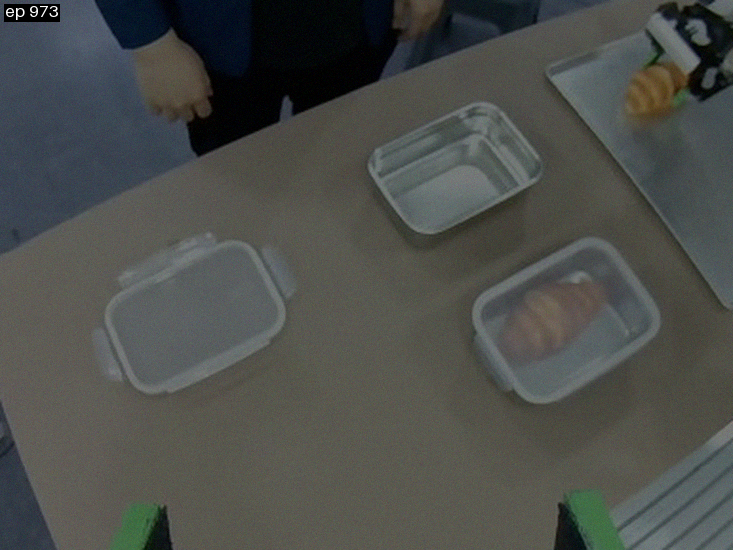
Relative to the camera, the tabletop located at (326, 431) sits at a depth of 699 mm.
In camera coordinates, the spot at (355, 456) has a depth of 689 mm.
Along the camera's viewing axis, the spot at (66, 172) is 1850 mm out.
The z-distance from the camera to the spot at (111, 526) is 649 mm.
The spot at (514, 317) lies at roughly 754 mm from the camera.
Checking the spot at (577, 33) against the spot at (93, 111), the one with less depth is the spot at (577, 33).
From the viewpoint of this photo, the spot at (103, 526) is 648 mm away.
